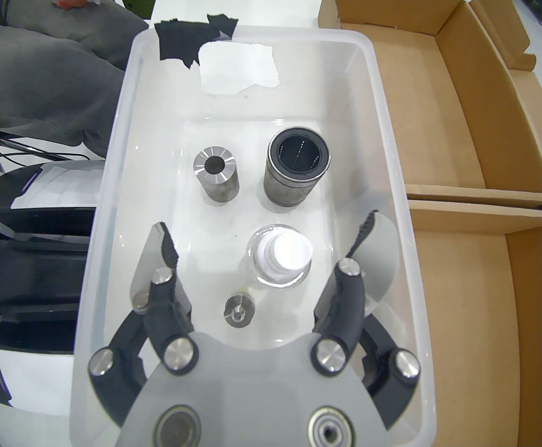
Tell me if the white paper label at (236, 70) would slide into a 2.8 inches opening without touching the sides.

Yes

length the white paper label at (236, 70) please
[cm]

I make the white paper label at (236, 70) about 7.2 centimetres.

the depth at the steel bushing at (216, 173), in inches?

Approximately 7.3 inches.

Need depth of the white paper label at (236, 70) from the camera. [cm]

19.0 centimetres from the camera.

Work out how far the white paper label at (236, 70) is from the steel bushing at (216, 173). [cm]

Somewhere around 10.2 centimetres.

